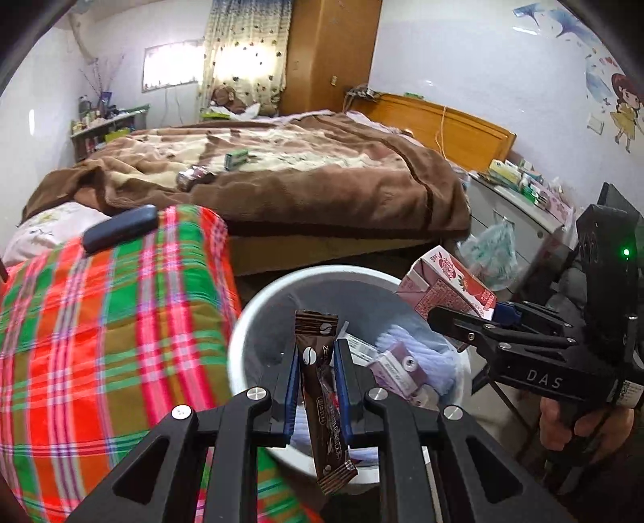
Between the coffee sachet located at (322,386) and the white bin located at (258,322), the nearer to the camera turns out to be the coffee sachet.
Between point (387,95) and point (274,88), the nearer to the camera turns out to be point (387,95).
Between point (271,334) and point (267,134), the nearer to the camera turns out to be point (271,334).
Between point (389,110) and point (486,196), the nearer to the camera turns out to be point (486,196).
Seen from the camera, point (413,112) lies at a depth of 125.0 cm.
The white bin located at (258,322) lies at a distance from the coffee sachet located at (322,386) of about 15.6 cm.
